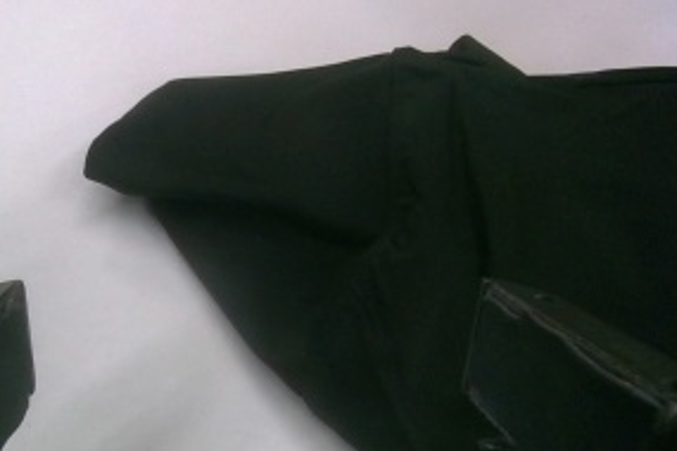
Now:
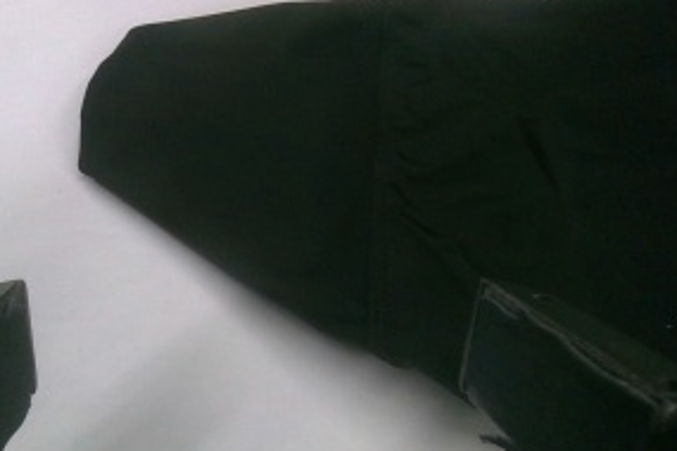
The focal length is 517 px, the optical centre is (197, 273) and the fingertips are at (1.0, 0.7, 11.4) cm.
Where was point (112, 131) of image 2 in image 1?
[126, 162]
